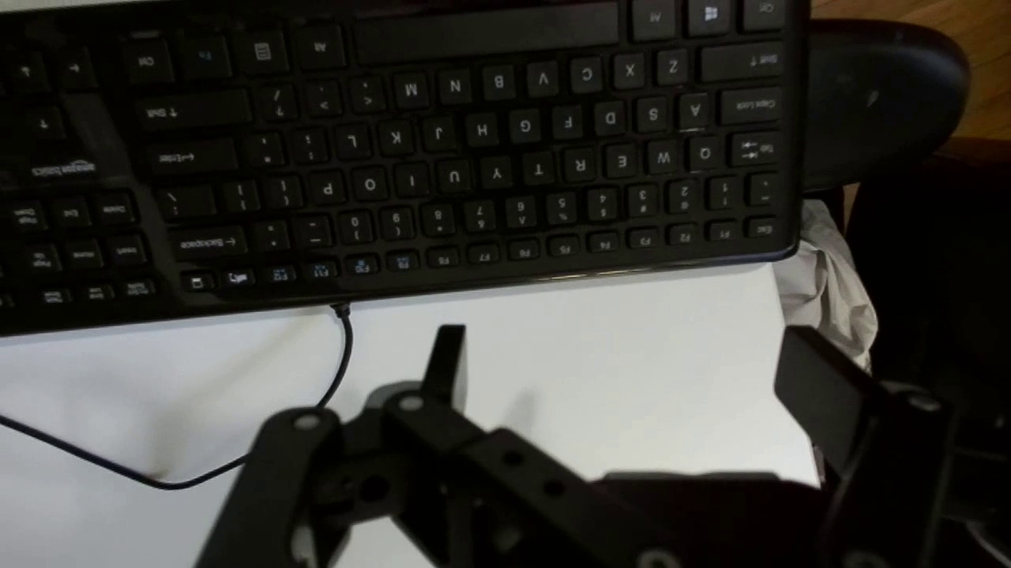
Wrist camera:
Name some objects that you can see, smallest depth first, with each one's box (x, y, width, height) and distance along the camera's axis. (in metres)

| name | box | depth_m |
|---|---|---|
| black computer keyboard | [0, 0, 809, 334] | 0.253 |
| black chair armrest | [803, 20, 167, 169] | 0.340 |

